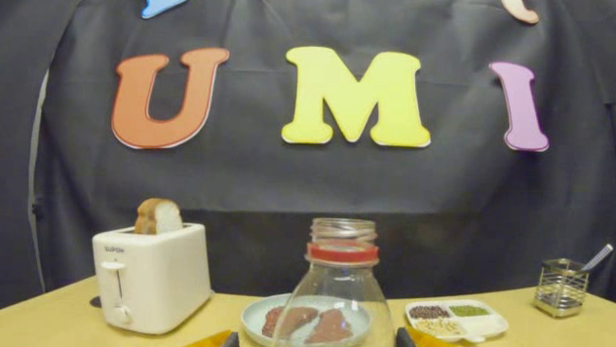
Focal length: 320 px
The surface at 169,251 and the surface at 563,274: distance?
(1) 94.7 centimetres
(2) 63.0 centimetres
(2)
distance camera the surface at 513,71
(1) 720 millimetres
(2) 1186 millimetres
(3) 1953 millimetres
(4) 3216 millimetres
(1)
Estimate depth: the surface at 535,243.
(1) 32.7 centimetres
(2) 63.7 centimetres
(2)
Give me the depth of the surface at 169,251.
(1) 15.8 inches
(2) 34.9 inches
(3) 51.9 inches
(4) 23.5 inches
(1)
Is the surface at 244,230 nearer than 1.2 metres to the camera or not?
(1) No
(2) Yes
(2)
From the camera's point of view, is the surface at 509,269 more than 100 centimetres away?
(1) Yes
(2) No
(2)
